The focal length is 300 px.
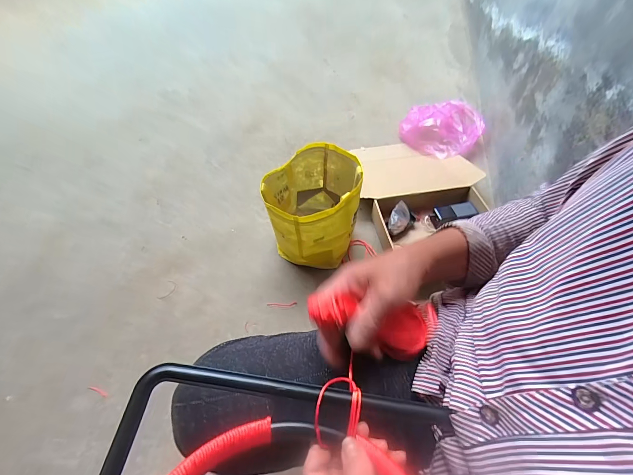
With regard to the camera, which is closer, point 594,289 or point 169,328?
point 594,289

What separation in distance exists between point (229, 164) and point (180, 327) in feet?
1.962

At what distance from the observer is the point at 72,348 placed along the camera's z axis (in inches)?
28.59

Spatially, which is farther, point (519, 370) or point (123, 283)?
point (123, 283)

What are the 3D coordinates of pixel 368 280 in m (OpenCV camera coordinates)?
(0.055, 0.045, 0.313)

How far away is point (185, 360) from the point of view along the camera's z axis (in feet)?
2.390

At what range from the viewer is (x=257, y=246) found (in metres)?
0.913

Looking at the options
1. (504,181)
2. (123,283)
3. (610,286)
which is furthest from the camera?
(504,181)

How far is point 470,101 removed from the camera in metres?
1.230

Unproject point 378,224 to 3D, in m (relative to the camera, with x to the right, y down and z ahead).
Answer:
(0.201, -0.043, 0.965)

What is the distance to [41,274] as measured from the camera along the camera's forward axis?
889 millimetres

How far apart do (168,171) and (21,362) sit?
2.284 ft

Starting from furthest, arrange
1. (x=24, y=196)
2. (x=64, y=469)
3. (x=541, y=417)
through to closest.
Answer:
(x=24, y=196), (x=64, y=469), (x=541, y=417)

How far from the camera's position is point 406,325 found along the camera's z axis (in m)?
0.313

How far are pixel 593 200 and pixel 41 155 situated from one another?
156.8 cm

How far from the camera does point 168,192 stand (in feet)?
3.451

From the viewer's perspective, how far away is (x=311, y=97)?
126.5cm

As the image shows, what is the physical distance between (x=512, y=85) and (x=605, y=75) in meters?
0.389

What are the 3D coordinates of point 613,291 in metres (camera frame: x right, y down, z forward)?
(0.280, 0.051, 0.283)

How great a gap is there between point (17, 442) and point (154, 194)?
2.323 feet

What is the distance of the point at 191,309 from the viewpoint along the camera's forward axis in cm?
81.5

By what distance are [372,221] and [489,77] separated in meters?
0.756

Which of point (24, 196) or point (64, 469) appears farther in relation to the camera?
point (24, 196)
